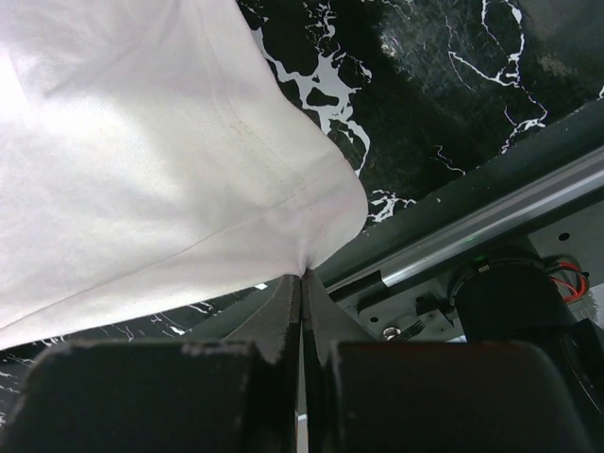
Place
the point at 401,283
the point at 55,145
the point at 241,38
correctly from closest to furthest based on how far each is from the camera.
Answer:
the point at 241,38
the point at 55,145
the point at 401,283

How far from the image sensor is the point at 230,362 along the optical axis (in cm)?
3.3

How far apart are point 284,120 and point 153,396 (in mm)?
166

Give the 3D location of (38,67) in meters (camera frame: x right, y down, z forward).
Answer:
(-0.126, -0.077, 0.172)

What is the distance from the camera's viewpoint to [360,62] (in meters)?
0.191

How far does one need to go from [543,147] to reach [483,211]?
0.053m

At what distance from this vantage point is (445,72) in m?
0.190

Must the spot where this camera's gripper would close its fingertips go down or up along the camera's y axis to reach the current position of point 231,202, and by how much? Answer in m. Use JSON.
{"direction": "up", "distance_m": 0.034}

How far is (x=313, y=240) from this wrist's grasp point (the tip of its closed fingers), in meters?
0.019

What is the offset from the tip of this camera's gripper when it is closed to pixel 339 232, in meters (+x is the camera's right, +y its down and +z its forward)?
(0.017, -0.018, 0.017)

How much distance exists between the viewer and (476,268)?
247 millimetres

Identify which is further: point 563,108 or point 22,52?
point 563,108

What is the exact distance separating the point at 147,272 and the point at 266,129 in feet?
0.353

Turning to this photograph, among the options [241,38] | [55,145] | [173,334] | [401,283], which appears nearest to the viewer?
[241,38]

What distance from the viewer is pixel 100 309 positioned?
0.728 ft

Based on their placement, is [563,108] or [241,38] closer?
[241,38]

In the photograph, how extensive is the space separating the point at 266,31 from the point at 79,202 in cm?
13.9

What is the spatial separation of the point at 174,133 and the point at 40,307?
0.145 metres

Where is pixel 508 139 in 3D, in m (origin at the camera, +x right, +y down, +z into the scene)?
(0.115, -0.052, 0.207)

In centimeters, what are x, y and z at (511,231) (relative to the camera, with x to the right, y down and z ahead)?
(13.5, 0.1, 24.0)

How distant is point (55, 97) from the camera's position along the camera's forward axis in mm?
180

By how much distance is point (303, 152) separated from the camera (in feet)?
0.616

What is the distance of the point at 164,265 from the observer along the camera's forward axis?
21.0 cm

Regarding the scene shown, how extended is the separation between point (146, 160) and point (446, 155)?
16.8 cm

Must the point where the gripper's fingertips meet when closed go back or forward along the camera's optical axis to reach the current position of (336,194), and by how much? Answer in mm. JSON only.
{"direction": "forward", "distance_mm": 29}

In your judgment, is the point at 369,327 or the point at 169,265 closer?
the point at 169,265

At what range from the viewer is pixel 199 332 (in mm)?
337
